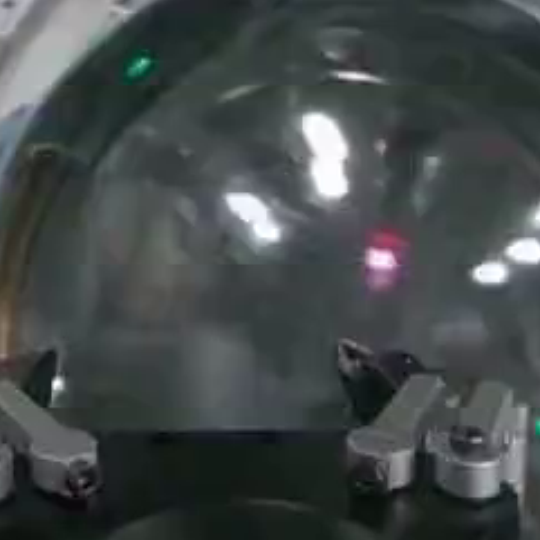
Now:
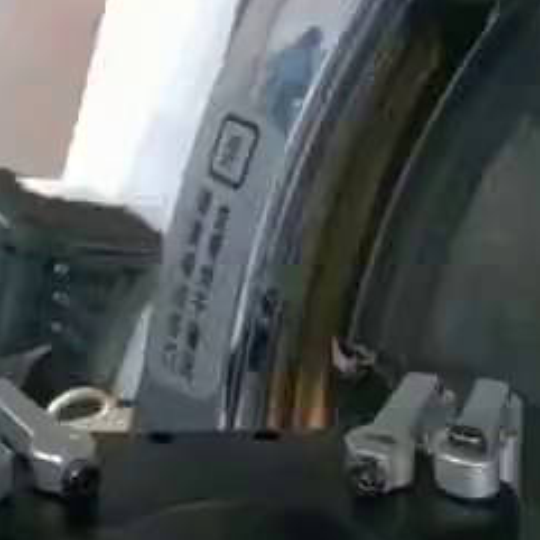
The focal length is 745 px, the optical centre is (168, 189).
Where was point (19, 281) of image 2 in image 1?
out of view
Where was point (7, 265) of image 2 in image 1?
out of view
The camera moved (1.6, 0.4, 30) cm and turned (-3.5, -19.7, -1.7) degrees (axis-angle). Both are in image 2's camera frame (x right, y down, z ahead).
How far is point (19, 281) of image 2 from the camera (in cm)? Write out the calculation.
In image 1: out of view, so can't triangulate
Estimated depth ≈ 125.7 cm
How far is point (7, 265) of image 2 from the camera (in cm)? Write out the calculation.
In image 1: out of view, so can't triangulate
Estimated depth ≈ 126.3 cm
